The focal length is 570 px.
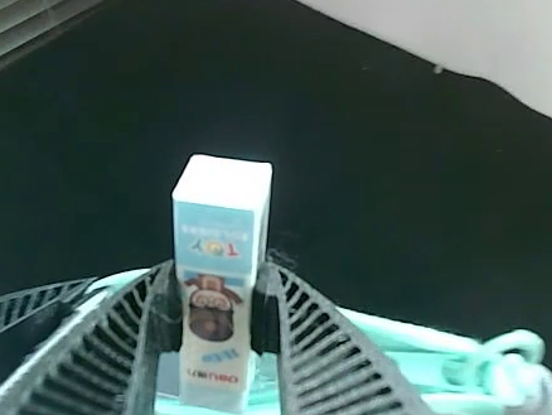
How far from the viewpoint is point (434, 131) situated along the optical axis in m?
0.448

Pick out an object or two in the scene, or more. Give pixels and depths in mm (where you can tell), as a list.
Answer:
- eraser [221, 223]: 121 mm
- mint-green pouch [441, 361]

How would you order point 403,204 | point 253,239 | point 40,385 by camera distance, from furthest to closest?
point 403,204
point 253,239
point 40,385

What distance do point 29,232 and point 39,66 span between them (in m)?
0.214

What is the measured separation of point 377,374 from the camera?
0.331 ft

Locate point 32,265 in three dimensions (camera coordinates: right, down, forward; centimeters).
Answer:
(-18.2, 4.3, 42.0)

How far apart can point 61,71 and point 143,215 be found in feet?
0.711

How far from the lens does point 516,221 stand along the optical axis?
394 mm

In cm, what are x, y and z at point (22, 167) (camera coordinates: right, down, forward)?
(-21.8, -3.5, 48.0)

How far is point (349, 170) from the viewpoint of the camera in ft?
1.422

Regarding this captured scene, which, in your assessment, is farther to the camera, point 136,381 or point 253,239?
point 253,239

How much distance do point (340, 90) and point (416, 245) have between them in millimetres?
164

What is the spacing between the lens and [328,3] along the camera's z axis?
537mm

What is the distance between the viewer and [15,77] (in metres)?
0.561

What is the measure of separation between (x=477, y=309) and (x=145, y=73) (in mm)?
360

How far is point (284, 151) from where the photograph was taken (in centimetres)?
45.1

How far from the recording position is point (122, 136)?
488 millimetres

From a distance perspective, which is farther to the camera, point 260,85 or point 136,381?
point 260,85
